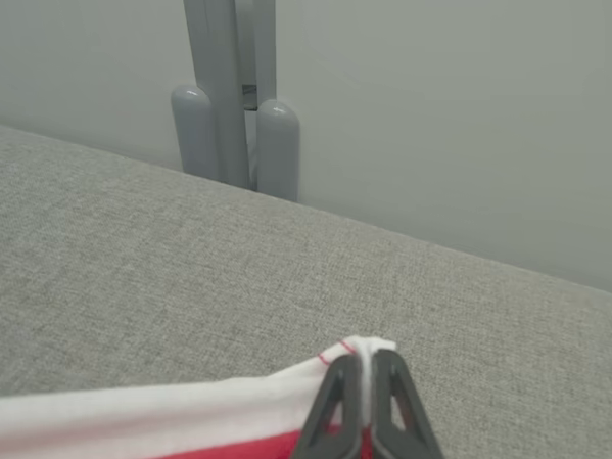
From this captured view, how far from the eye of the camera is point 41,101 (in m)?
0.439

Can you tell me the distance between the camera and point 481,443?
11.9 centimetres

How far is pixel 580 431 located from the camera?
0.404 feet

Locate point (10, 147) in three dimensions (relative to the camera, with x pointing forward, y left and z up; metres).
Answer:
(0.210, 0.111, 0.030)

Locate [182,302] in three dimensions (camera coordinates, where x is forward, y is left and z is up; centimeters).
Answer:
(14.9, 3.6, -2.1)

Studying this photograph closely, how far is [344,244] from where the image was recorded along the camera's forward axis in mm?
176

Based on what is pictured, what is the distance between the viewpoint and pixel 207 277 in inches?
6.16

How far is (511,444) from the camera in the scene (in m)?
0.120

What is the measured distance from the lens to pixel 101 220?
0.175 meters

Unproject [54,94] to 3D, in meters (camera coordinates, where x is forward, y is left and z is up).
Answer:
(0.435, 0.193, 0.102)

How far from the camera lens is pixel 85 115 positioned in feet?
1.443

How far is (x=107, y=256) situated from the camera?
0.530ft

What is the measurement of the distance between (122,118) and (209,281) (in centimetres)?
32.0
